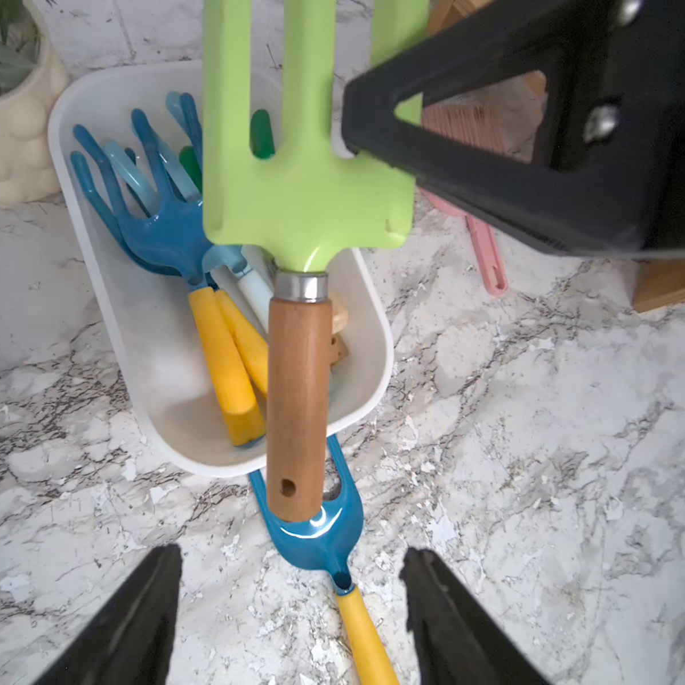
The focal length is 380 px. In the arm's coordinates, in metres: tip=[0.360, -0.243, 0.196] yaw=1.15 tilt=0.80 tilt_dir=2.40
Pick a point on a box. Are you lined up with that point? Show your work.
Box: at (381, 355)
Going straight down, the gripper lands at: (208, 505)
Gap right in the image ≈ 0.102 m
Gap up in the image ≈ 0.088 m
Image right, in the arm's axes = (cos(yaw), sin(yaw)) = (cos(1.15), sin(1.15)) = (0.408, 0.913)
Image up, in the arm's axes = (-sin(yaw), cos(yaw)) = (-0.913, 0.408)
Move = gap right · image right + gap up · image up = 0.102 · (0.408, 0.913) + 0.088 · (-0.913, 0.408) = (-0.039, 0.129) m
Target = tip + move = (0.360, -0.243) + (-0.039, 0.129) = (0.321, -0.114) m
Distance to move = √((-0.039)² + 0.129²) = 0.135 m
Lined up (within 0.02 m)? 0.135 ≥ 0.02, so no
